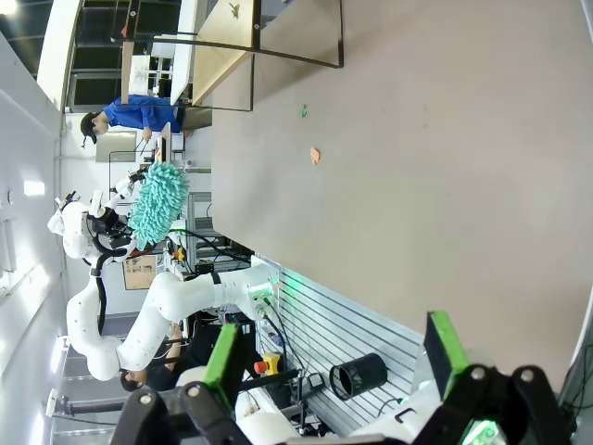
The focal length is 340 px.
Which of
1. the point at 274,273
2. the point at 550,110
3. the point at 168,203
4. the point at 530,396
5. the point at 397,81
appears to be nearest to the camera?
the point at 530,396

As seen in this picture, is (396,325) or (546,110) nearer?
(546,110)

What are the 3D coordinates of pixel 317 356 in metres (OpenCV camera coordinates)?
(0.073, 0.343, 0.889)

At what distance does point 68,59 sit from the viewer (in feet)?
12.517

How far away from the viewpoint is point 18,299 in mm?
3048

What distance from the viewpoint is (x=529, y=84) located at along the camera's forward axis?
0.820 feet

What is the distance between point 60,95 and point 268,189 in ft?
16.541

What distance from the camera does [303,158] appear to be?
0.642m

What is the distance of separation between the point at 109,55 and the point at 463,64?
5.902 meters

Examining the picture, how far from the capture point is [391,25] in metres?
0.399

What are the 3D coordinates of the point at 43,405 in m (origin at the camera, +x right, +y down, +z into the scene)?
(-3.328, 2.326, 3.199)

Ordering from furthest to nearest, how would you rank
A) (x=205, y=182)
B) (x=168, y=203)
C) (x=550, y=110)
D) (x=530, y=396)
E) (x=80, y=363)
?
(x=80, y=363), (x=205, y=182), (x=168, y=203), (x=550, y=110), (x=530, y=396)

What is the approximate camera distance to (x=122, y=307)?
5.689m

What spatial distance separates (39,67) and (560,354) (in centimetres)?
572.8

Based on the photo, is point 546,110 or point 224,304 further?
point 224,304

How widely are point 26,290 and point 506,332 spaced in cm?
478.1

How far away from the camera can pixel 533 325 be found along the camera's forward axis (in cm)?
27.0

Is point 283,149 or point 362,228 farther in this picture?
point 283,149

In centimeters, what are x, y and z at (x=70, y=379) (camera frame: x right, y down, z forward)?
(-340.5, 227.9, 408.9)

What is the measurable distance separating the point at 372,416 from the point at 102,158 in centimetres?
588.3

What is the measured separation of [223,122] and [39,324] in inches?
181.40

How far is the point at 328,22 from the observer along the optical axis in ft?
1.706

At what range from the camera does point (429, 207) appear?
0.390 m
